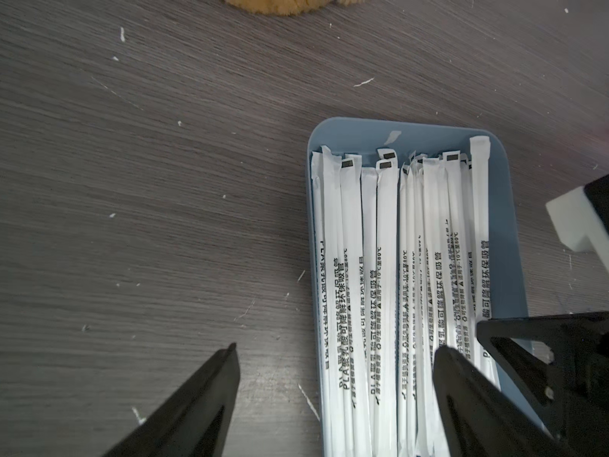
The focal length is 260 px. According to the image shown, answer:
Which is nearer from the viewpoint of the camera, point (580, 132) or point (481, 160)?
point (481, 160)

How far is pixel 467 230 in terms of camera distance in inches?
8.47

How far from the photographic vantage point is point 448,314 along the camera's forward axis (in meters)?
0.206

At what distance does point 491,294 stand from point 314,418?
178 mm

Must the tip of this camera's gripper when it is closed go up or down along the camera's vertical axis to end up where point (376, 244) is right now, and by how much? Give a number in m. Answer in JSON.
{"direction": "up", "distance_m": 0.036}

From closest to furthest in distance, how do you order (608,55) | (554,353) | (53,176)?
(554,353)
(53,176)
(608,55)

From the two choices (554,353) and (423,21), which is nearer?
(554,353)

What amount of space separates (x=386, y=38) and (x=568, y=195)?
20.9cm

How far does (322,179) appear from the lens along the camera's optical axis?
0.198 meters

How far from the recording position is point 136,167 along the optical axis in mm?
185

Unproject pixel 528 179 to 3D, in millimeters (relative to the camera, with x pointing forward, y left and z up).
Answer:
(275, -264, 54)

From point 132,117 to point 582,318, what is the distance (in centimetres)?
31.0

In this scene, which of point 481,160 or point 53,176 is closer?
point 53,176

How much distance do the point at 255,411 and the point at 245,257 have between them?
4.03 inches

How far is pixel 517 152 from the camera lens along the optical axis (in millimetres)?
274

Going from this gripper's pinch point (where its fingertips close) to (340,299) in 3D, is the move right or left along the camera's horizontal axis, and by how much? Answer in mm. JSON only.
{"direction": "right", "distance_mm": 19}

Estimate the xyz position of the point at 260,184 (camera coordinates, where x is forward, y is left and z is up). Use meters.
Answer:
(0.204, 0.033, 0.032)

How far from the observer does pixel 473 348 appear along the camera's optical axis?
0.208m

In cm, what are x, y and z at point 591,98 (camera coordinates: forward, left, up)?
(32.1, -41.0, 17.5)

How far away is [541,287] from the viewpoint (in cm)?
26.4

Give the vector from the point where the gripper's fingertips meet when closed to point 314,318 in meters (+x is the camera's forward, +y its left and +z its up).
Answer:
(0.104, 0.001, -0.017)

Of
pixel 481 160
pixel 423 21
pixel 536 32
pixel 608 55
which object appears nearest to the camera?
pixel 481 160

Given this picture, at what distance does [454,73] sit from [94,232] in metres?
0.350

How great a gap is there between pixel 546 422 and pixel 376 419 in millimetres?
105

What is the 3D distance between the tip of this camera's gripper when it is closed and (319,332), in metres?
0.101

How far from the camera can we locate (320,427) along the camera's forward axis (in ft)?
0.649

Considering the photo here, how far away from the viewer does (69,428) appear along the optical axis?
167 mm
